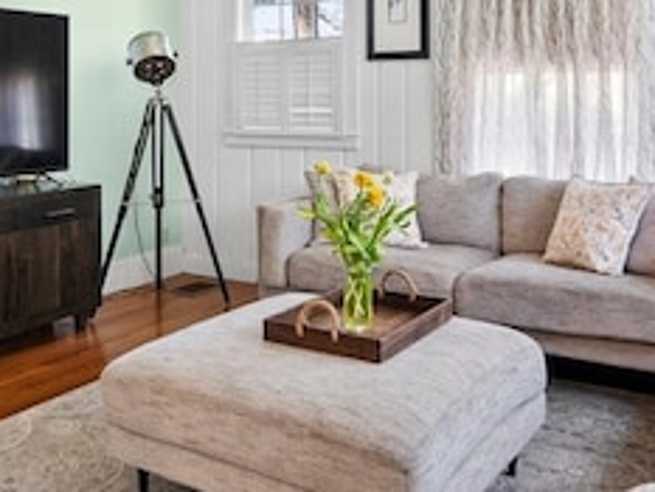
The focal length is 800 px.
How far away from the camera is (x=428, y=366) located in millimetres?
2427

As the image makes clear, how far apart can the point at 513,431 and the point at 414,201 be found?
1.92 m

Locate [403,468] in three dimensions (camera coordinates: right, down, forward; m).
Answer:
(0.17, 0.51, 2.04)

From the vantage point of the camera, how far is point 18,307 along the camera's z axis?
154 inches

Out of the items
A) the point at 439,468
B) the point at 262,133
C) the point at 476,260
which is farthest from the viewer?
the point at 262,133

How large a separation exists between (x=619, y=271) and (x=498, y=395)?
56.6 inches

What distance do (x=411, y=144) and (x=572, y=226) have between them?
1.26 meters

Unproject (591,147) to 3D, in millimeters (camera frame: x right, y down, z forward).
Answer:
(1346, -536, 4205)

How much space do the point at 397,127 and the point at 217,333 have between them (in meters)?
2.44

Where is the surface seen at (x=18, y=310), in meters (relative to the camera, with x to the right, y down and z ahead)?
(-1.54, 0.30, 3.93)

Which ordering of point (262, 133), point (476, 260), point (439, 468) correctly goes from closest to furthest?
point (439, 468), point (476, 260), point (262, 133)

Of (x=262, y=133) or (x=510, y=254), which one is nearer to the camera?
(x=510, y=254)

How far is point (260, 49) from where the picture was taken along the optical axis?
517 cm

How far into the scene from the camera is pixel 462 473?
2.32m

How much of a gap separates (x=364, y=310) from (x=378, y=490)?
70cm

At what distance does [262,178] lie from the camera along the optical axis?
533cm

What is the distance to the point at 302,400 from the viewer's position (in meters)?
2.22

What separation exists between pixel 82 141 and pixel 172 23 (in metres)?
1.17

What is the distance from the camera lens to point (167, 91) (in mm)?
5440

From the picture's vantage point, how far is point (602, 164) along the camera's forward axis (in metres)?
4.20

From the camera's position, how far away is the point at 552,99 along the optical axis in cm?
426

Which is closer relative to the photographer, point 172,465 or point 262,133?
point 172,465

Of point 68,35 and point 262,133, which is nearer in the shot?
point 68,35
